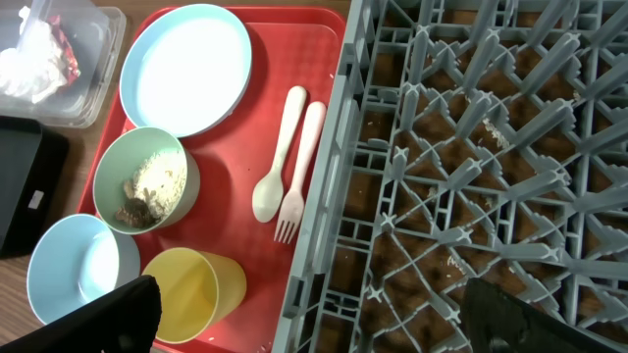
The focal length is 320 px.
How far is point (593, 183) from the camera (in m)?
0.280
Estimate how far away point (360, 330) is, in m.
0.291
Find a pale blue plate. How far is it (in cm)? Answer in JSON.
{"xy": [186, 69], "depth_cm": 41.6}
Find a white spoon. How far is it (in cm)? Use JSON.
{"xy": [269, 187], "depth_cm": 34.7}
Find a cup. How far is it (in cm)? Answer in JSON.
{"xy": [83, 264], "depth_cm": 38.3}
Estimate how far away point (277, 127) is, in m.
0.369
